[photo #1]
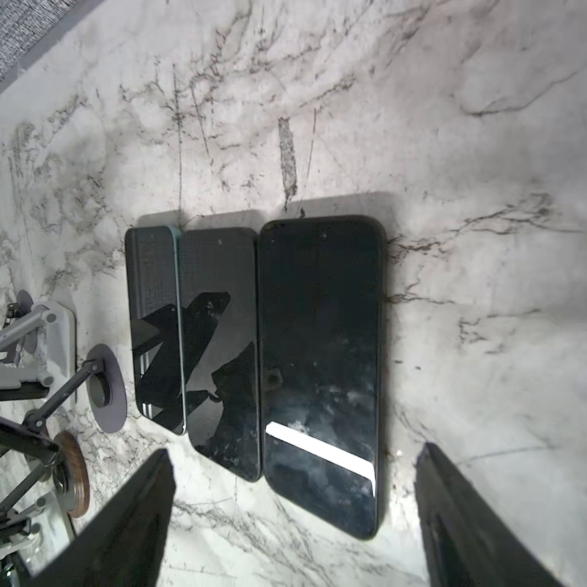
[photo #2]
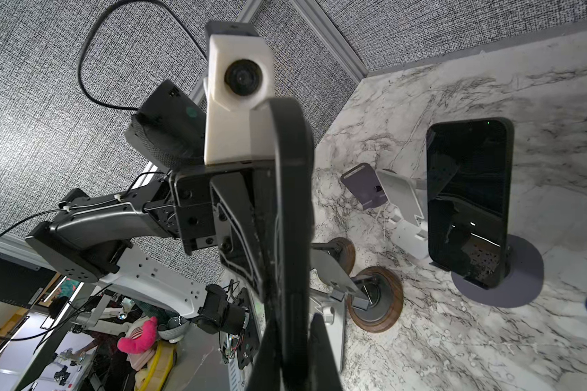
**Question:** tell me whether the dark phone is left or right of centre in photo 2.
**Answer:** Right

